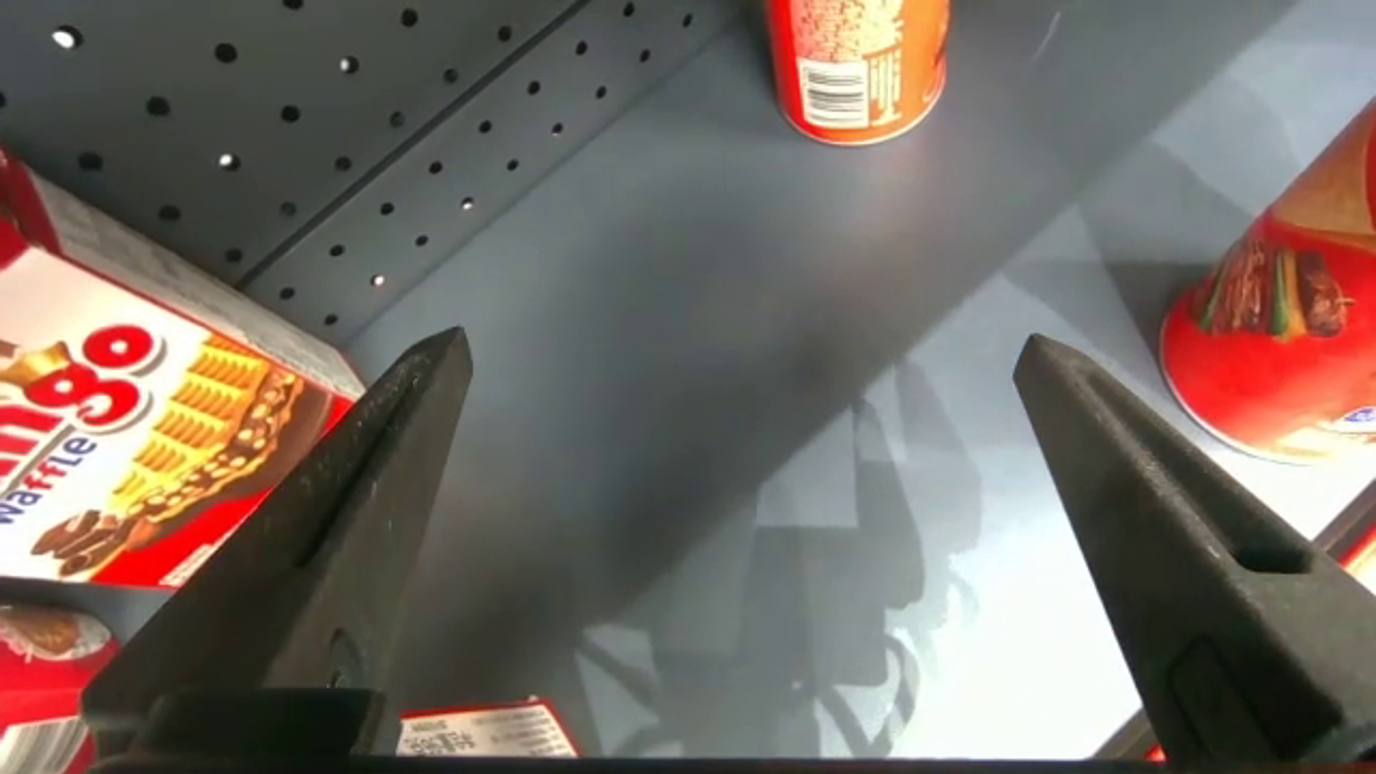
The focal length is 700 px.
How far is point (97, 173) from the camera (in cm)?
20.0
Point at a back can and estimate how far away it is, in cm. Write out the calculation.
Position in the image: (856, 61)
Opposite edges: (772, 73), (944, 73)
Size in pixels = 944 - 772 = 172 px
True size ~ 6.4 cm
Depth = focal length * true size / size in pixels = 700 * 6.4 / 172 = 26.0 cm
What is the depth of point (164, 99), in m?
0.20
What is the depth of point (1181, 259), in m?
0.24
